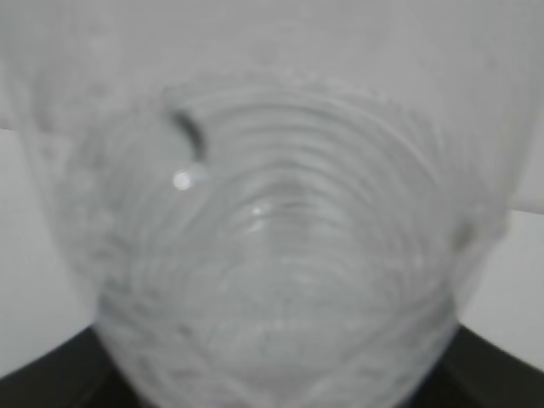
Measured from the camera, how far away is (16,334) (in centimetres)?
29.8

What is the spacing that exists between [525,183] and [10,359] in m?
0.475

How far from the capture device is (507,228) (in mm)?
409

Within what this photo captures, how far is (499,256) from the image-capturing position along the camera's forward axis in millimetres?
377

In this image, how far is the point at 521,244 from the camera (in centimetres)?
39.0

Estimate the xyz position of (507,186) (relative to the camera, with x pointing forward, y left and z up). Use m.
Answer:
(0.431, -0.239, 0.002)

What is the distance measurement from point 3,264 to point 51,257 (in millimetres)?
36

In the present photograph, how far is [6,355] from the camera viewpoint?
0.284 meters

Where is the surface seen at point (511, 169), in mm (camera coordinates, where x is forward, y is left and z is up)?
(423, -239, 19)

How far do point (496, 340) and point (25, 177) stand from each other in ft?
1.541

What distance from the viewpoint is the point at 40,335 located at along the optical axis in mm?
298

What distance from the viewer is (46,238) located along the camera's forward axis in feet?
1.237

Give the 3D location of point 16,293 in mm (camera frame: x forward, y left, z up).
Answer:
(327, 200, -82)

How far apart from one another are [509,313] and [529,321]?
0.014 m

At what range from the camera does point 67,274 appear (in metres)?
0.344

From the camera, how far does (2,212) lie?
0.404 m

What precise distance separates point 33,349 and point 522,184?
45.9cm

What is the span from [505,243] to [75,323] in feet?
1.221
